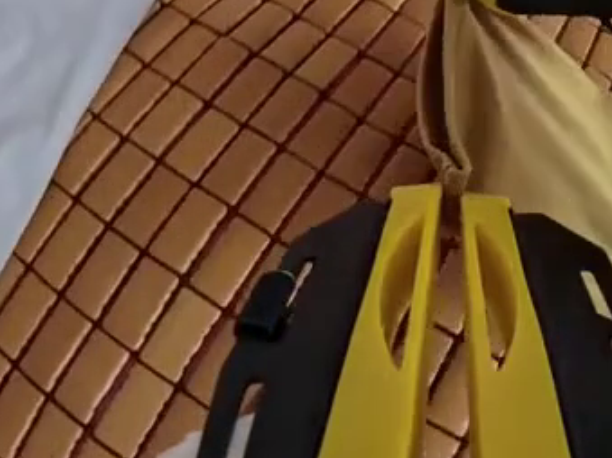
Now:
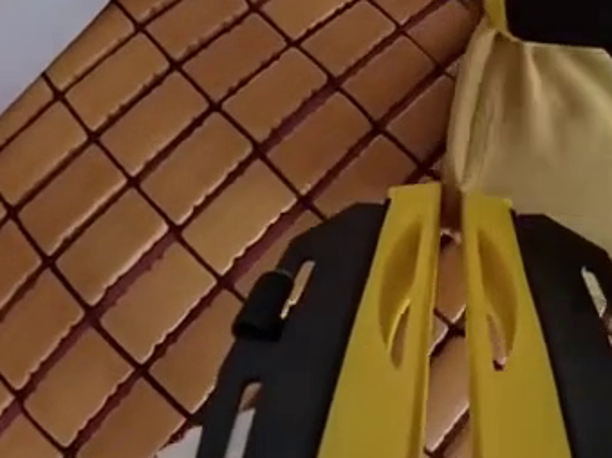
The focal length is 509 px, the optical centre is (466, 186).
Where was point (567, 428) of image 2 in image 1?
on the gripper
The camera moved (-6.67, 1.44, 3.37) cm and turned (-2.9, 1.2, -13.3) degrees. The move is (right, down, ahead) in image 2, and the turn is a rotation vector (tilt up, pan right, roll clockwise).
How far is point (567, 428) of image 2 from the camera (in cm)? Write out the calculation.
Same point in image 1: it moves with the camera, so can't triangulate
Depth ≈ 6.9 cm
